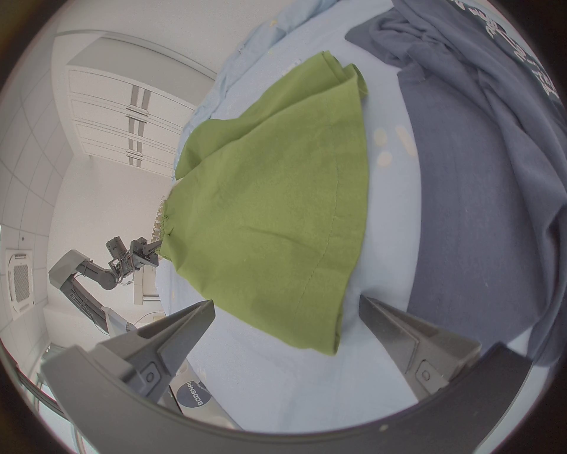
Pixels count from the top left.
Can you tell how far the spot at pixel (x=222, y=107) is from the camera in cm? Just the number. 43.7
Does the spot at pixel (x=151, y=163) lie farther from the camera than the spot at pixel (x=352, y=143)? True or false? true
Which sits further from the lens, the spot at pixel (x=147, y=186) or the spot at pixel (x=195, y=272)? spot at pixel (x=147, y=186)
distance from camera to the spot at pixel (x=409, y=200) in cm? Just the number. 7.0
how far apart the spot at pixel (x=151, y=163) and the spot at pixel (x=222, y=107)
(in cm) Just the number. 208.4
